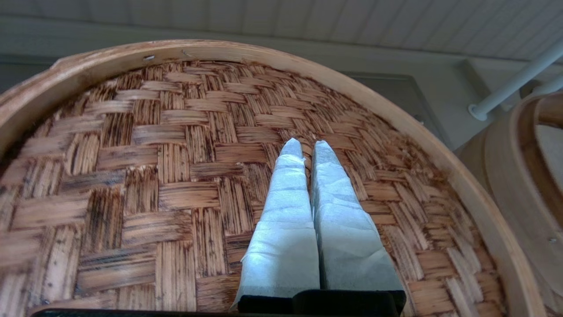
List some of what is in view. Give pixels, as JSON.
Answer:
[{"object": "reddish-brown weave", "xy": [154, 175]}]

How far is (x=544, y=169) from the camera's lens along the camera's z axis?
0.703ft

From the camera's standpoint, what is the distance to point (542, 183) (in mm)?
211
